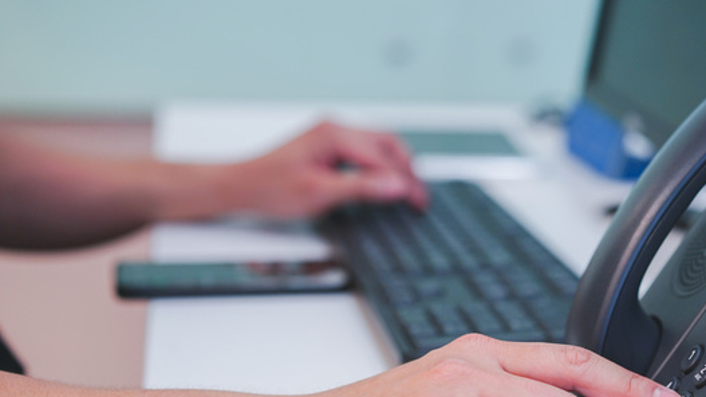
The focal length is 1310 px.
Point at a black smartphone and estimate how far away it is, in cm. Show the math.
Location: (229, 278)
Endpoints: (117, 280), (350, 278)
Size in the image = sqrt((350 - 117)^2 + (280 - 278)^2) = 233 px
Actual size ≈ 14.3 cm
Depth = focal length * actual size / size in the image = 1310 * 14.3 / 233 = 80.4 cm
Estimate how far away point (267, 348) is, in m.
0.728
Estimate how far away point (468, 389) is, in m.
0.581
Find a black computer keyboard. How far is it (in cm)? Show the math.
Location: (452, 270)
Endpoints: (323, 230), (570, 302)
Size in the image = sqrt((570 - 323)^2 + (302 - 230)^2) = 257 px
Actual size ≈ 15.8 cm
Depth = focal length * actual size / size in the image = 1310 * 15.8 / 257 = 80.5 cm
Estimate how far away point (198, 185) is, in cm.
95.2
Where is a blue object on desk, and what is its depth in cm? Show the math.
Location: (606, 142)
Endpoints: (570, 117), (643, 169)
Size in the image = sqrt((643 - 570)^2 + (169 - 117)^2) = 90 px
Actual size ≈ 7.6 cm
Depth = focal length * actual size / size in the image = 1310 * 7.6 / 90 = 110.6 cm
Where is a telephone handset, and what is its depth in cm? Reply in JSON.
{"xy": [698, 152], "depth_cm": 60.5}
